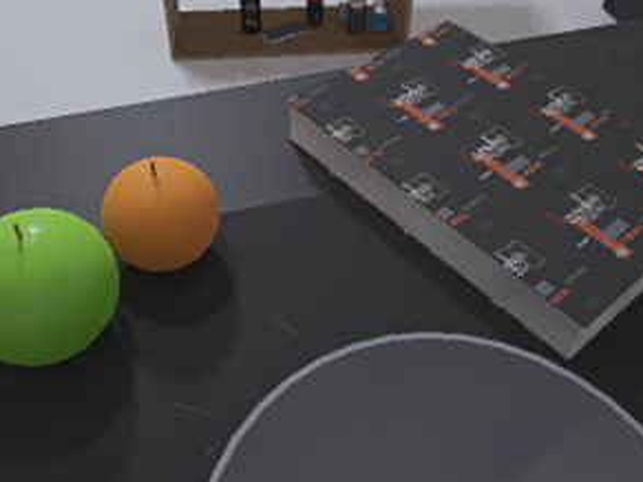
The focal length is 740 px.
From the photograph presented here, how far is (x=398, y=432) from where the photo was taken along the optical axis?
0.359 metres

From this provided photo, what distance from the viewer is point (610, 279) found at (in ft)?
1.337

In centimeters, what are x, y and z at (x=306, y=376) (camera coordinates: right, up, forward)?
(-0.7, -5.8, 32.7)

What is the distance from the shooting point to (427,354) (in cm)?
34.7

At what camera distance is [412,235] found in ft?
1.544

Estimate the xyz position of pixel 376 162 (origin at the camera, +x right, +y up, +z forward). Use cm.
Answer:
(3.5, 5.0, 46.6)

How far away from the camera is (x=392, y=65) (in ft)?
1.763

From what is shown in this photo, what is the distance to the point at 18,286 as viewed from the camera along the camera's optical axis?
1.156 ft

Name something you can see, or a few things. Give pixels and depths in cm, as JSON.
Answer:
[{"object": "book", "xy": [513, 180], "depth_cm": 45.8}]

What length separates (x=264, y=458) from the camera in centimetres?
32.5

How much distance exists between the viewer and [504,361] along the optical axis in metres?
0.341
